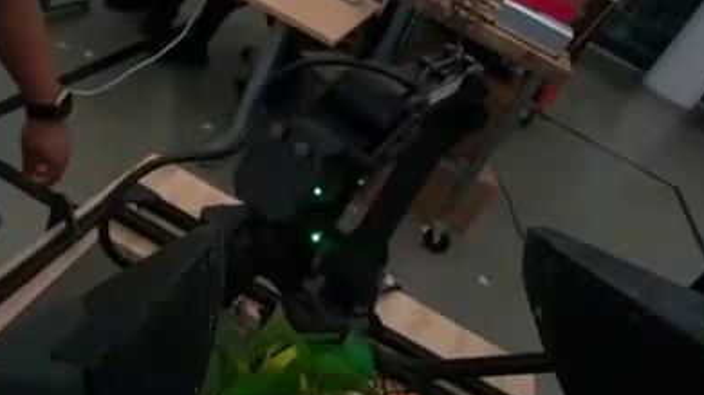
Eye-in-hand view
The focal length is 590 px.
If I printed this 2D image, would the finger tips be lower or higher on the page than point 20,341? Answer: Higher.
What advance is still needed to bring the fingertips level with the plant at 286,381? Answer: Approx. 4.9in.
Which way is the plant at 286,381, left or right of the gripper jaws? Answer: Left.
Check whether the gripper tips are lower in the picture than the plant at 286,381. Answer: No.
